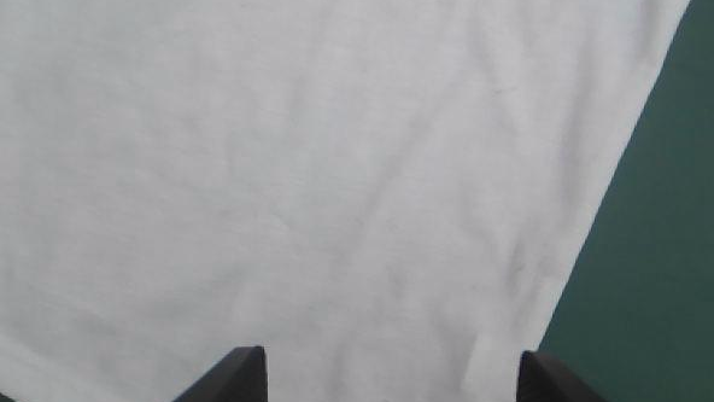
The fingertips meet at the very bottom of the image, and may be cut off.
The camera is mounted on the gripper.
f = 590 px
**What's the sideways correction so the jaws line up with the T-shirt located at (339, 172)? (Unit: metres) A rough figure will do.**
left: 0.02 m

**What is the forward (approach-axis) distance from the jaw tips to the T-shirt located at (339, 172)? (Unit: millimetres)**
approx. 133 mm

